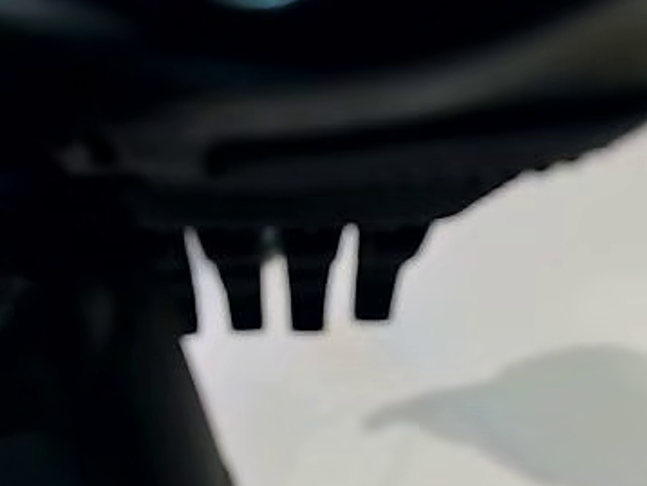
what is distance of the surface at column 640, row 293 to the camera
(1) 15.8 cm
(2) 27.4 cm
2
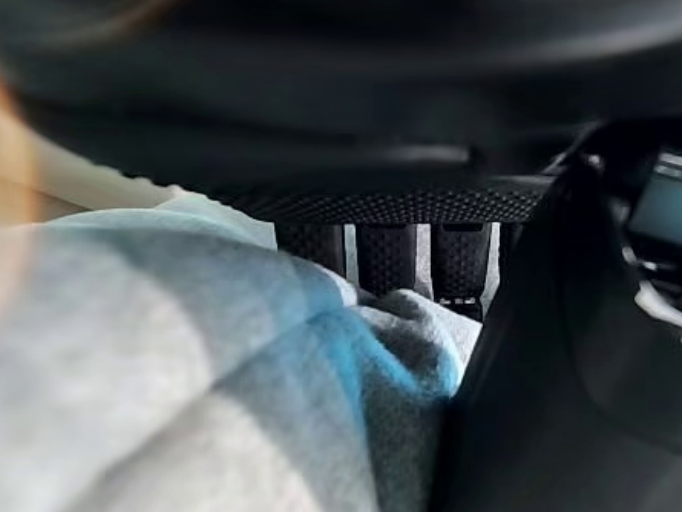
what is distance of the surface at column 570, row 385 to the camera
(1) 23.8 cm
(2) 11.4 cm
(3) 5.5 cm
3
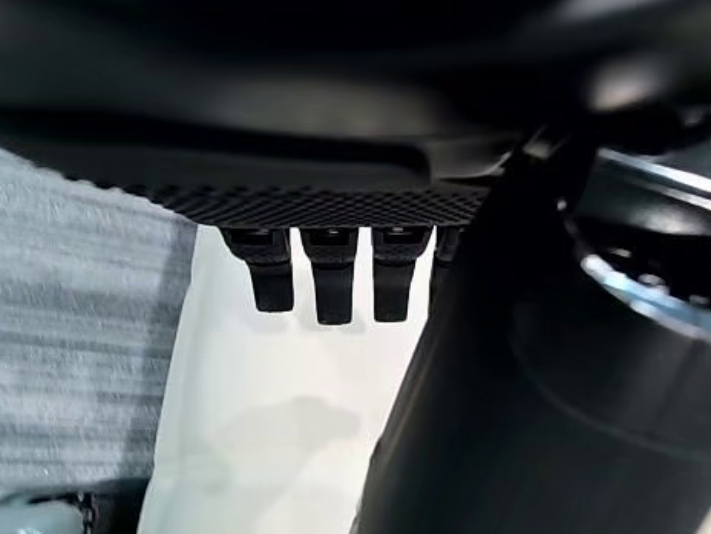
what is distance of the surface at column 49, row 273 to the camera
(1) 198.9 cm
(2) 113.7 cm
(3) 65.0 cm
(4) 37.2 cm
3
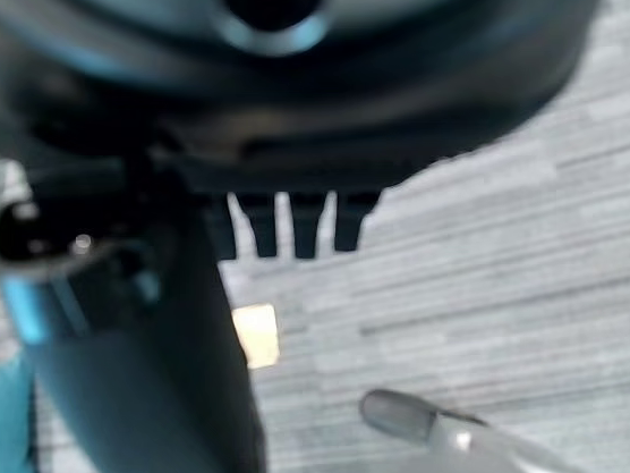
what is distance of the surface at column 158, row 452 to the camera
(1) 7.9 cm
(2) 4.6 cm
1
